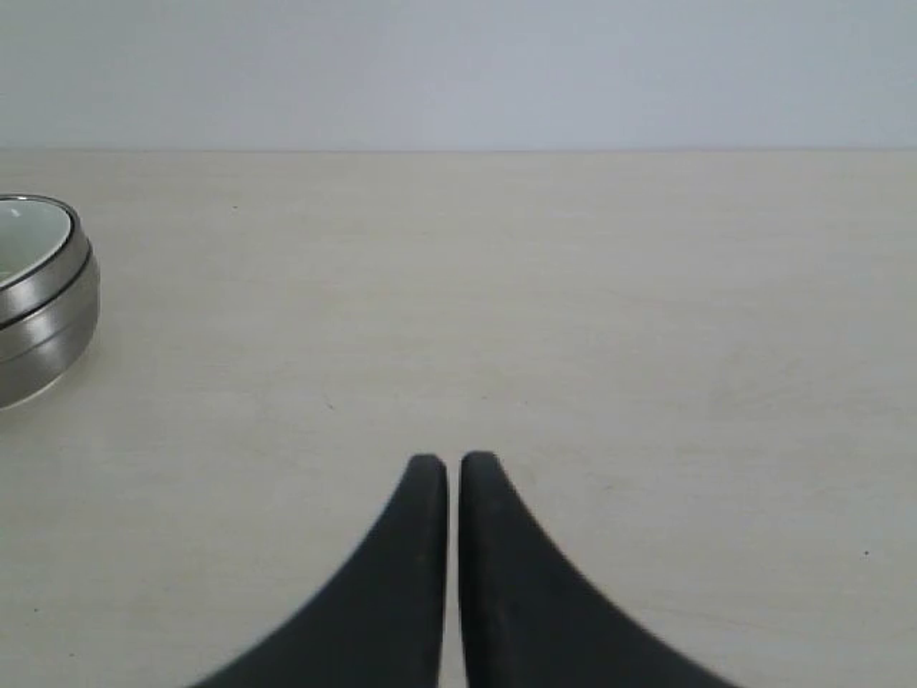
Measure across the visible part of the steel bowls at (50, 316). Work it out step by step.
Real size ≈ 11.0 cm
Edges: (50, 198), (50, 384)
Apparent size = 384 − 198 = 186 px
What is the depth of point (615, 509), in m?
0.32
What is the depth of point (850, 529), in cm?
30.8
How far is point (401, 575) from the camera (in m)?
0.08
